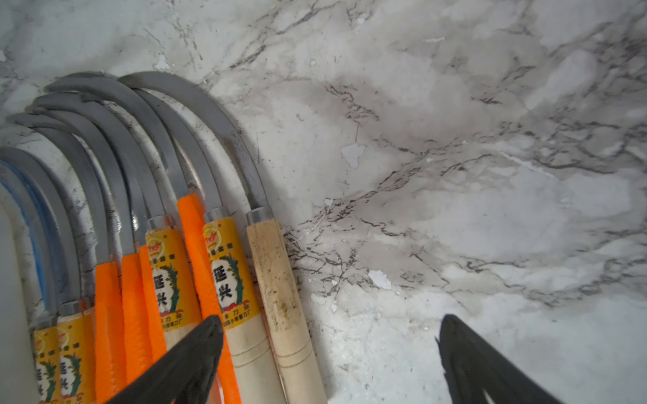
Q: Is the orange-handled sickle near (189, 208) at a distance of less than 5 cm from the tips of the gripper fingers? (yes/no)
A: No.
